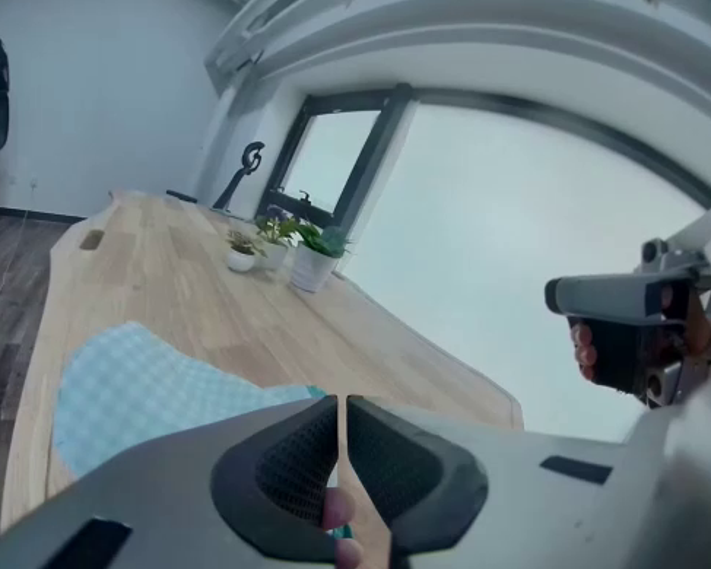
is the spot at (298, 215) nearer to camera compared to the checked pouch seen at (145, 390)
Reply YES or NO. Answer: NO
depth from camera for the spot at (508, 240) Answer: The depth is 79.6 centimeters.
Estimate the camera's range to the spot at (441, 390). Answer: Maybe 35.8 centimeters.
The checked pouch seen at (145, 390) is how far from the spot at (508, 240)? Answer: Looks like 107.2 centimeters.
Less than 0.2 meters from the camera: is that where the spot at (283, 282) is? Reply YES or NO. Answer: NO
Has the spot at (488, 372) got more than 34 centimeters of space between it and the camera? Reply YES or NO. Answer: YES
